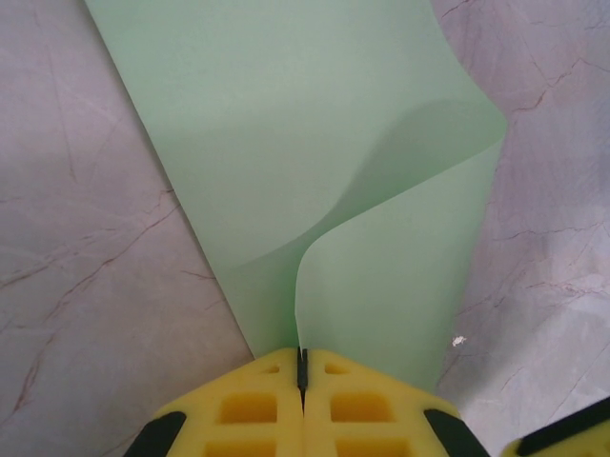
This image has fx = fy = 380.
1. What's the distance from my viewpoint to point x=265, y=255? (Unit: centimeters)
approximately 9 cm
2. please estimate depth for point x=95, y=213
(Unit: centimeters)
approximately 7 cm
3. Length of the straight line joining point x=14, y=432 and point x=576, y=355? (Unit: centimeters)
approximately 23 cm
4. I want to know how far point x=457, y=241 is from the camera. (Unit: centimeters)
approximately 13 cm
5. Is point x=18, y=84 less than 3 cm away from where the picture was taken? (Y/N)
N
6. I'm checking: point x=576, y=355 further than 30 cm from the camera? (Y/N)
N
